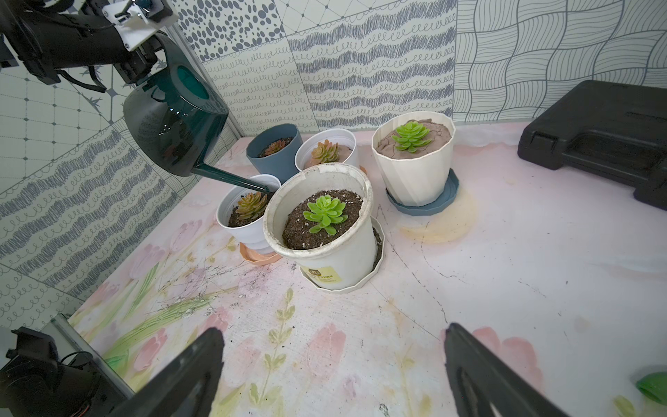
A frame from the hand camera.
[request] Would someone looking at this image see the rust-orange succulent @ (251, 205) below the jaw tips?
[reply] No.
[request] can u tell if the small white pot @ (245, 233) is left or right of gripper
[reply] Left.
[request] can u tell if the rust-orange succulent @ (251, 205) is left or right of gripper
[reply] Left.
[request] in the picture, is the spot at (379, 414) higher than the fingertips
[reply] No.
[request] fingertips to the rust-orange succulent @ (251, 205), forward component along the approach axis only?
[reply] 330 mm.
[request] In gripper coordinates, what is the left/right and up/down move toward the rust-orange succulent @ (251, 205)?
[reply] 152 mm left and 111 mm down.
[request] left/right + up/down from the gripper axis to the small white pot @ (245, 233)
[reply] 150 mm left and 135 mm down.
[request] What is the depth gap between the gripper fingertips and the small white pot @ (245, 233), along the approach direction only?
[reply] 277 mm.
